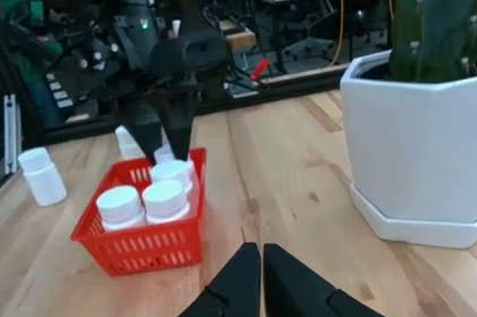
Across, is the bottle located at <41, 174> bigger than 2 cm? Answer yes or no.
Yes
Tell me the actual length of the bottle located at <41, 174>. Report lengths in centimetres. Reply in plain English.
It measures roughly 7.7 cm.
Between the white hexagonal pot located at <433, 133> and the bottle located at <41, 174>, which is at greater depth? Reply in plain English.
The farther one is the bottle.
How much distance lies between the bottle located at <41, 174> and the tall green cactus located at <439, 26>, point to point in centimetres? Reply in plain English.
Around 46.0 cm.
